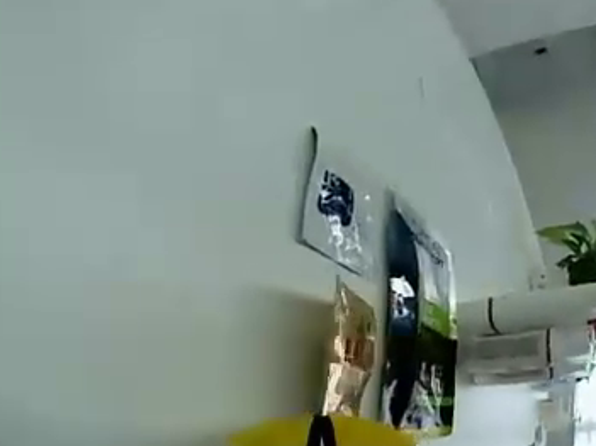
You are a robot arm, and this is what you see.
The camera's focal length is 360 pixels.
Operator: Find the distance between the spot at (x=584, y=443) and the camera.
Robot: Depth: 1.367 meters.
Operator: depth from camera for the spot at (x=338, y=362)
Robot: Looks like 0.135 meters.
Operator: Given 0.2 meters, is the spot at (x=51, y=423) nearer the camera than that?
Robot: Yes
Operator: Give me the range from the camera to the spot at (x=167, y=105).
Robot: That's 0.114 meters.
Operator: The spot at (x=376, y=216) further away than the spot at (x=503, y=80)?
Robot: No
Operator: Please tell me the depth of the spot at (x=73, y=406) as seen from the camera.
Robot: Roughly 0.070 meters.
